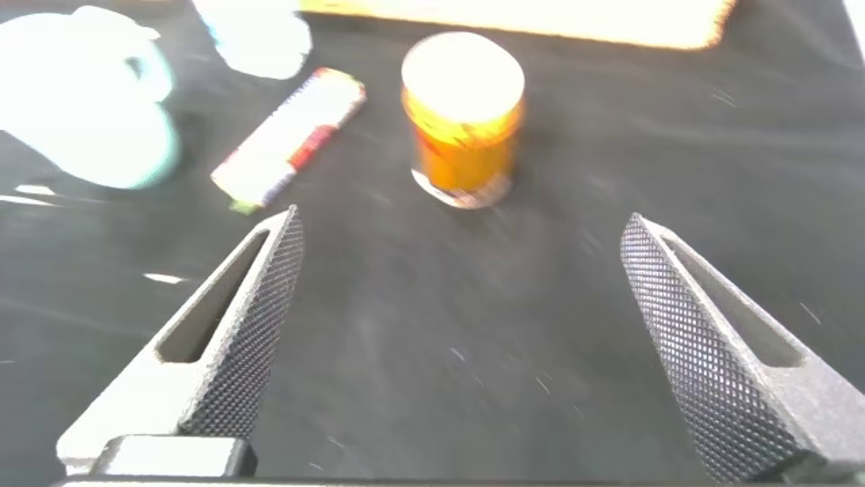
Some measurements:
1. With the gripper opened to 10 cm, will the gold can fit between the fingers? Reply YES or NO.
YES
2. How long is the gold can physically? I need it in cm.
11.0 cm
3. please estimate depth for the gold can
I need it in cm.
23.5 cm
